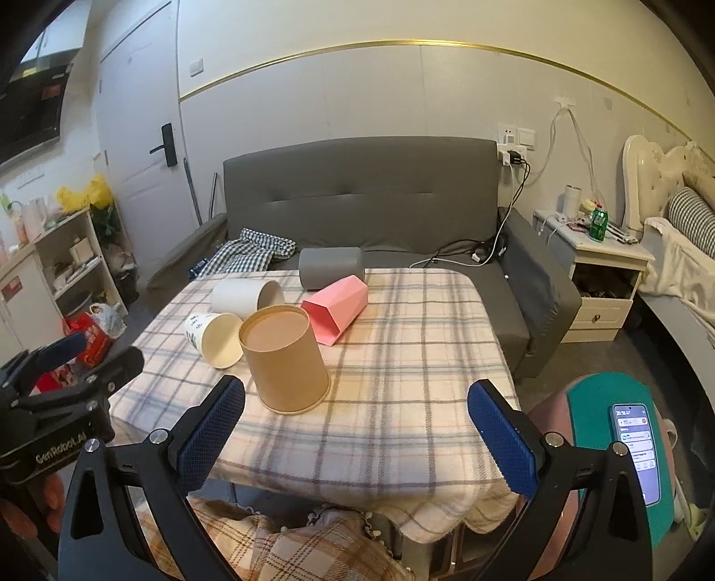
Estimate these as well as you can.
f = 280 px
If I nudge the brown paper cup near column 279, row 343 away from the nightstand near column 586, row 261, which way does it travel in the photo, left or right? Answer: Left
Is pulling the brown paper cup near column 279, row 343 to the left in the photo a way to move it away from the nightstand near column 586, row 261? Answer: Yes
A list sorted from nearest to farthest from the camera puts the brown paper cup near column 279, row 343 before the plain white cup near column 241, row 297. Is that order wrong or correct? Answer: Correct
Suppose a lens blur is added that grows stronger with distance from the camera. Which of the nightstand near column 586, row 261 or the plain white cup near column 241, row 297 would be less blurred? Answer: The plain white cup
